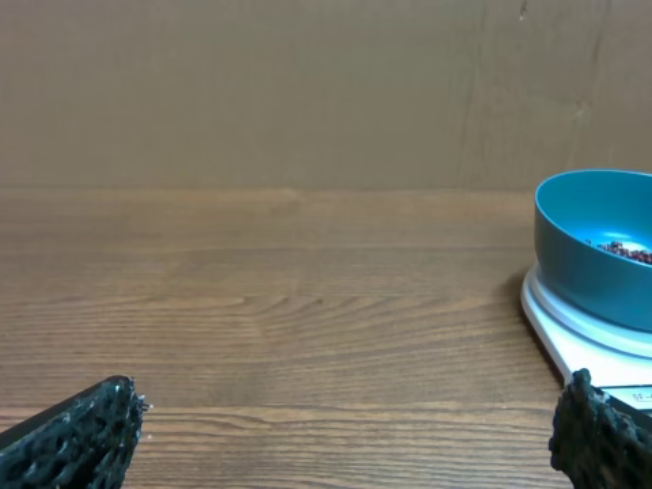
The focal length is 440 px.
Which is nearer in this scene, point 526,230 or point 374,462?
point 374,462

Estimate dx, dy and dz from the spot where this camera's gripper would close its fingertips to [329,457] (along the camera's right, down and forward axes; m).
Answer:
(-0.003, 0.095, 0.172)

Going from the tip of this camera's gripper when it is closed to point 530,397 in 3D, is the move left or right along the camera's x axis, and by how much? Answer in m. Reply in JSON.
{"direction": "right", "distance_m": 0.138}

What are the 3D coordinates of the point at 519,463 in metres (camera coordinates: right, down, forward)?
(0.117, 0.132, 0.256)

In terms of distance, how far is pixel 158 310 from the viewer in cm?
39.4

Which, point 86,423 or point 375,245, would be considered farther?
point 375,245

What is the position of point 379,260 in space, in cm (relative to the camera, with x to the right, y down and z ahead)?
(5.6, 1.6, 45.6)

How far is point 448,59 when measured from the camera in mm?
531

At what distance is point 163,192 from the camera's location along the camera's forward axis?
62.0 centimetres

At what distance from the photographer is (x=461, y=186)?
24.20 inches

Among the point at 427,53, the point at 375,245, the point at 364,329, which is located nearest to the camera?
the point at 364,329

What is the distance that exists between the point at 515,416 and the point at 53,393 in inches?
12.50

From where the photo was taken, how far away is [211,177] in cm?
62.5

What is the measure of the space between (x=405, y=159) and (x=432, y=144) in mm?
41

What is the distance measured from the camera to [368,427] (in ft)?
0.93

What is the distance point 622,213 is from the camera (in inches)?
15.14

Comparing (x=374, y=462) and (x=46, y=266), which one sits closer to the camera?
(x=374, y=462)

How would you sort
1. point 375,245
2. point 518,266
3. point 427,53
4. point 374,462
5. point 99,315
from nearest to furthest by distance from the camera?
point 374,462
point 99,315
point 518,266
point 375,245
point 427,53

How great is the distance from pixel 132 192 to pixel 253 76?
23.2cm

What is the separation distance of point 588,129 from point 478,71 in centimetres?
17.5

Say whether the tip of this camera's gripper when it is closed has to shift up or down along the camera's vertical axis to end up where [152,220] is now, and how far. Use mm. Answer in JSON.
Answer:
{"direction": "up", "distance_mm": 62}

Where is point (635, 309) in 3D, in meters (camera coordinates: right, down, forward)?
(0.203, 0.042, 0.275)

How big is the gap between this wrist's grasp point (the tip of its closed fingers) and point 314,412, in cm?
21.6

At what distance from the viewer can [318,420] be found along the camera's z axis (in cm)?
28.9

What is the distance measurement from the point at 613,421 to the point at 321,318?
0.31 m

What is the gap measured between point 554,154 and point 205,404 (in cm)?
53.7

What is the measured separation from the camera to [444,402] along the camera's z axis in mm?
298
